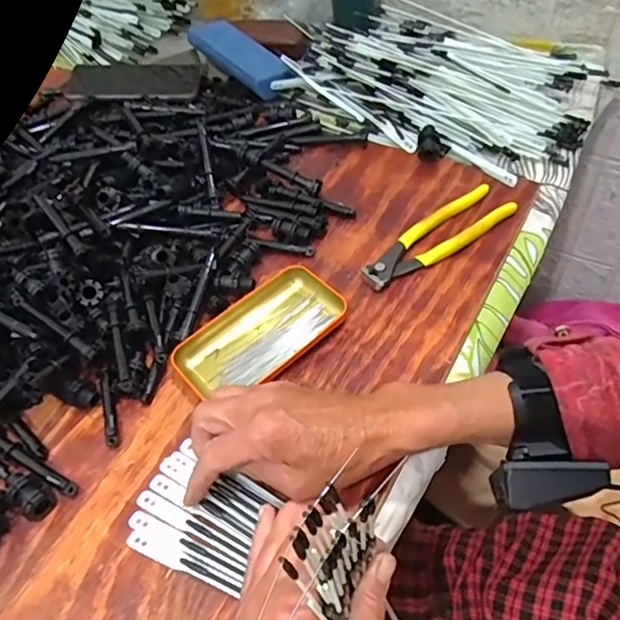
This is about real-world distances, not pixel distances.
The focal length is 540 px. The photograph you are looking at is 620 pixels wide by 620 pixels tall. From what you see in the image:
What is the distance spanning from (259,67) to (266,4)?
204 millimetres

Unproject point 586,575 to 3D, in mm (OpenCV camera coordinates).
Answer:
(235, 226, 460)

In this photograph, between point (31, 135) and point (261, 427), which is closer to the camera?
point (261, 427)

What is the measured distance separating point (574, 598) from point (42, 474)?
0.441m

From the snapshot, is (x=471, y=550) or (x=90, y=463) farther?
(x=471, y=550)

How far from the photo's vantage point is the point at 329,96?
2.211 ft

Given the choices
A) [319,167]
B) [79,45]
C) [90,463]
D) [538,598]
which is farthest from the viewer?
[79,45]

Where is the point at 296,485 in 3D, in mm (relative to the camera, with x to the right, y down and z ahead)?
(-9, 112, 345)

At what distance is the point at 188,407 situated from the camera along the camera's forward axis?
43.9 centimetres

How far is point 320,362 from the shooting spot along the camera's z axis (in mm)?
449

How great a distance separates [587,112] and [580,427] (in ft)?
1.500

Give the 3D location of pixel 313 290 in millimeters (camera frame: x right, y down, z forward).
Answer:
(3, -17, 485)

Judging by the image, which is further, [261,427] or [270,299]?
[270,299]

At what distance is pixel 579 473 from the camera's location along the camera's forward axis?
34.5 centimetres

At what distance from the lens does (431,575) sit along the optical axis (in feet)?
1.757

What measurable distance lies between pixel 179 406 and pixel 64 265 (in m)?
0.170

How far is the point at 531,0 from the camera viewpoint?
68.6 centimetres

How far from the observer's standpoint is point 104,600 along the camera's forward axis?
0.354m

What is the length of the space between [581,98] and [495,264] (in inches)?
12.21

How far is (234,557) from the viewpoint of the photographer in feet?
1.166

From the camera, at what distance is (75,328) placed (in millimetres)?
470

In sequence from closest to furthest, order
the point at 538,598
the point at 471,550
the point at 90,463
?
the point at 90,463, the point at 538,598, the point at 471,550

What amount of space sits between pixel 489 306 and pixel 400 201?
0.155 metres
